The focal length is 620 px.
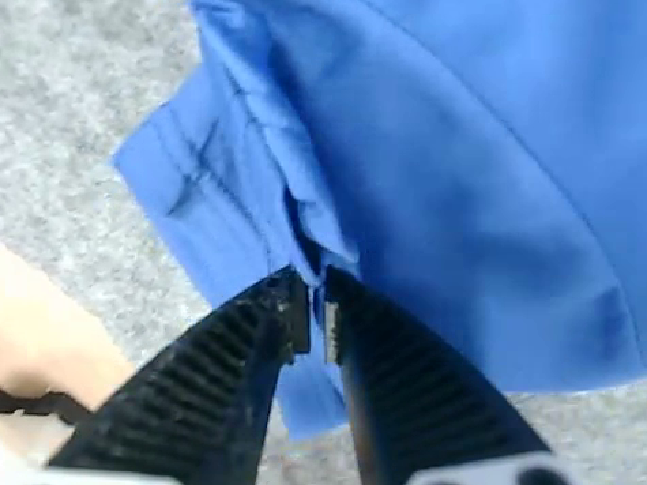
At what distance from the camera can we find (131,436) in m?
0.089

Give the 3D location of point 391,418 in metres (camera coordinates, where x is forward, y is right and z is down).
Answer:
(0.092, 0.010, 0.026)

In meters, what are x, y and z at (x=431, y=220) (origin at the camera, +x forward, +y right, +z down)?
(0.138, 0.024, -0.005)

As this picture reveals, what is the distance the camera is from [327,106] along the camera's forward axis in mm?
127

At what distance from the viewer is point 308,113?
12.8 cm

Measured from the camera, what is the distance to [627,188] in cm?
13.0

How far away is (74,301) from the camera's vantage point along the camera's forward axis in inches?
7.82

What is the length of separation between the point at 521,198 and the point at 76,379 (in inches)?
6.77

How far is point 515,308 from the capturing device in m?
0.142

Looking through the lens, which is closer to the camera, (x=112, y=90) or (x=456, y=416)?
(x=456, y=416)

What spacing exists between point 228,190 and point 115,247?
0.055 m

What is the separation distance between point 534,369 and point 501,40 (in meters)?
0.079

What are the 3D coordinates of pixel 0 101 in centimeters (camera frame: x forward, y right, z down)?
(15.8, -8.2, -3.6)

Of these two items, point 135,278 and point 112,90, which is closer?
point 112,90

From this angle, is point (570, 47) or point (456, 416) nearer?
point (456, 416)

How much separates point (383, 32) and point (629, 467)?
149 mm

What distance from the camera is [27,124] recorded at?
161 mm

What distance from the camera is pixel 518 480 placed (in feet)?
0.255

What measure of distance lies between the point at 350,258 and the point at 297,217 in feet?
0.049

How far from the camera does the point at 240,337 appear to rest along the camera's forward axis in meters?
0.110

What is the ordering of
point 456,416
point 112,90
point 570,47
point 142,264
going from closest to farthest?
point 456,416
point 570,47
point 112,90
point 142,264

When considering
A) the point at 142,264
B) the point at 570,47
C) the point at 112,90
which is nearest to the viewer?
the point at 570,47

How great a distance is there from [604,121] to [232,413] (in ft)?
0.296
